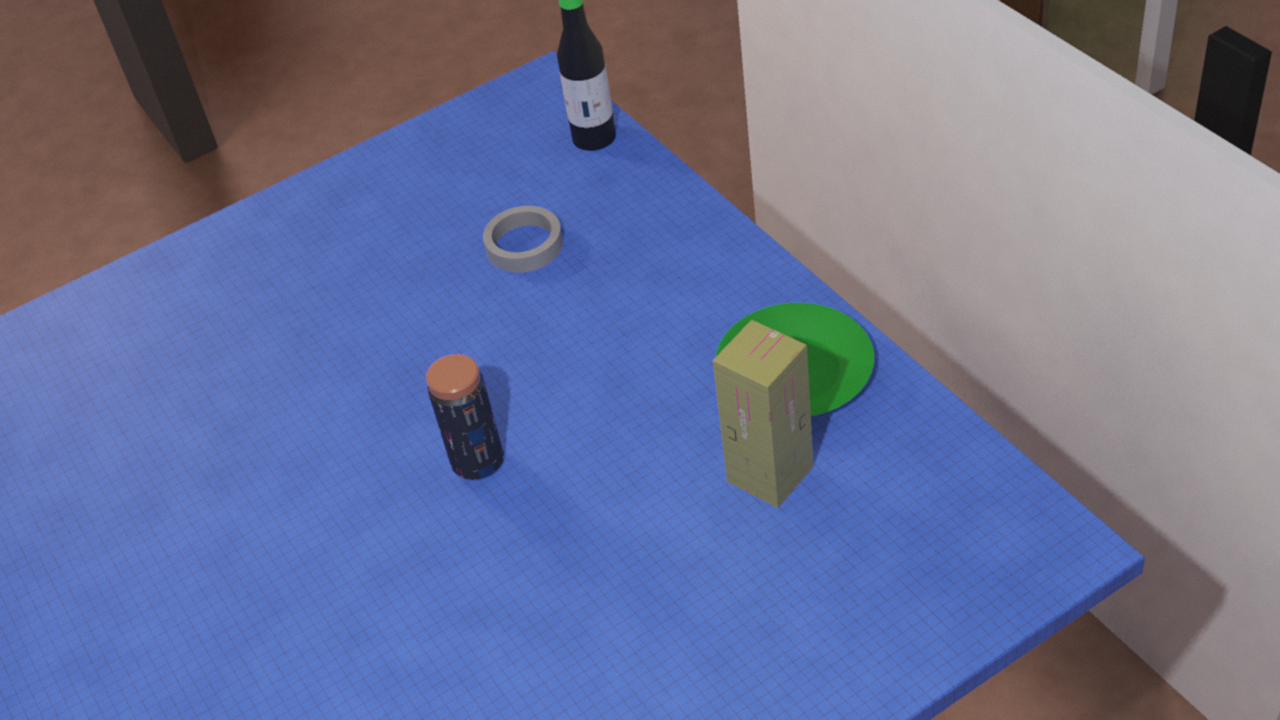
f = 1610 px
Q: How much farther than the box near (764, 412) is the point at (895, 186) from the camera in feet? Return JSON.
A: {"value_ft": 2.4}
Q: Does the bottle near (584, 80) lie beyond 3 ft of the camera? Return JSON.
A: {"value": true}
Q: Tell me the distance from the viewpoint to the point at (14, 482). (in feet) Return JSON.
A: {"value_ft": 6.1}
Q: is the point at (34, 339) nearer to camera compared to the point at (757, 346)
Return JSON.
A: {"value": false}
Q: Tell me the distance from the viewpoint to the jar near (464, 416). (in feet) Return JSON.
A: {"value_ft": 5.6}
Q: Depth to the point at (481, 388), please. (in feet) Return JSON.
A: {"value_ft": 5.6}
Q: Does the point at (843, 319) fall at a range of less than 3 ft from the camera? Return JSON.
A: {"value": false}
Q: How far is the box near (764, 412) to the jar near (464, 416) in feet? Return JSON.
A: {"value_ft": 1.1}
